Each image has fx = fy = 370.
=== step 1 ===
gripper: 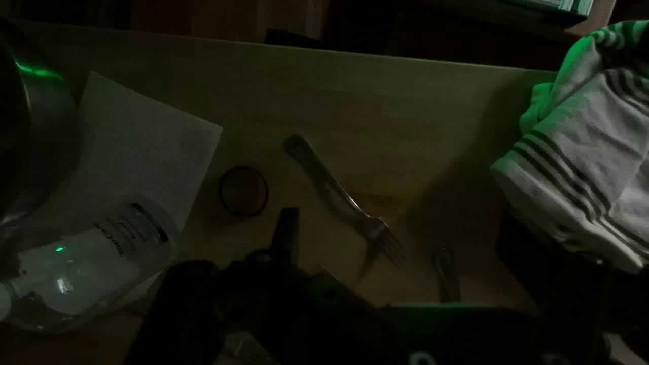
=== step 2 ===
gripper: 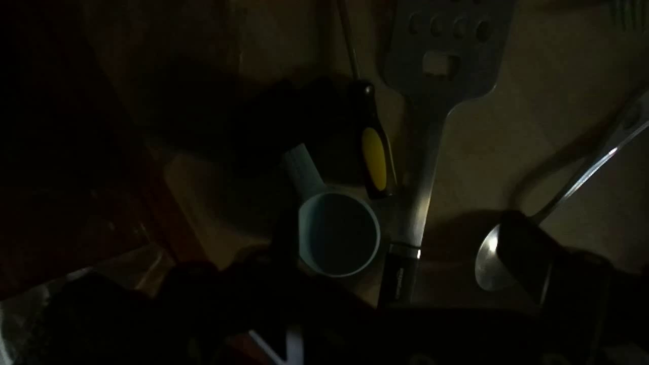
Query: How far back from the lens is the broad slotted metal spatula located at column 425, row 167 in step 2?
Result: ~304 millimeters
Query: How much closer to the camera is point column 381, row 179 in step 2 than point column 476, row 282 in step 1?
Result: 165 millimeters
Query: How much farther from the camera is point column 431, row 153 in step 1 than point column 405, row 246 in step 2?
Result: 149 millimeters
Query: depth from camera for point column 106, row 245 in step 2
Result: ~197 millimeters
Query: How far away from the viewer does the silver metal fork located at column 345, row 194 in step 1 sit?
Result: ~443 millimeters
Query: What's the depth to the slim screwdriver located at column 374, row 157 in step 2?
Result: ~285 millimeters
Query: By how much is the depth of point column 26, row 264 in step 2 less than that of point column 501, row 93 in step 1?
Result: 223 millimeters
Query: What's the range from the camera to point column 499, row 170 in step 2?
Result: ~295 millimeters
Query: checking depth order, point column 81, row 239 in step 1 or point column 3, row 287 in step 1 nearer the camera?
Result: point column 3, row 287 in step 1
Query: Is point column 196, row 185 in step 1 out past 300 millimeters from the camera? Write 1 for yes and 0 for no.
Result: 1
